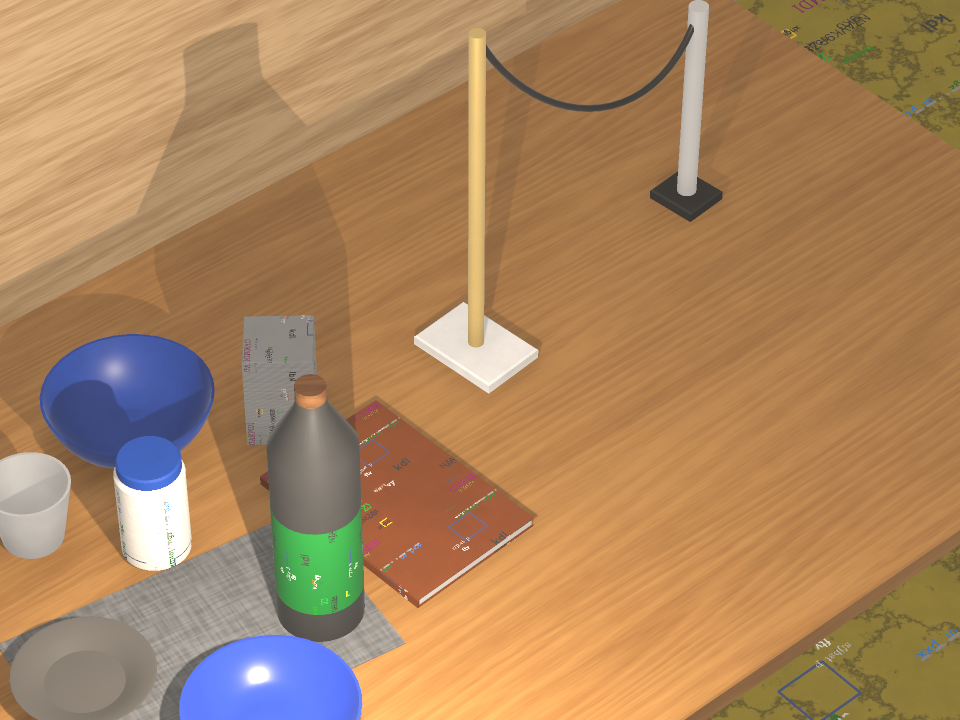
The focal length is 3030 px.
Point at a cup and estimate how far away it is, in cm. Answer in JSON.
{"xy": [33, 504], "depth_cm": 311.3}
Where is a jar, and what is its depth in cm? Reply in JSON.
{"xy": [152, 503], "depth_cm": 299.1}
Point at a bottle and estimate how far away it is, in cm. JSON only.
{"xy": [316, 517], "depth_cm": 287.5}
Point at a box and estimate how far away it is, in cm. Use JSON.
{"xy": [273, 368], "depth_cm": 312.1}
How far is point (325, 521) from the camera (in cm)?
288.1
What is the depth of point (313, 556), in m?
2.91
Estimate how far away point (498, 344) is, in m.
3.29
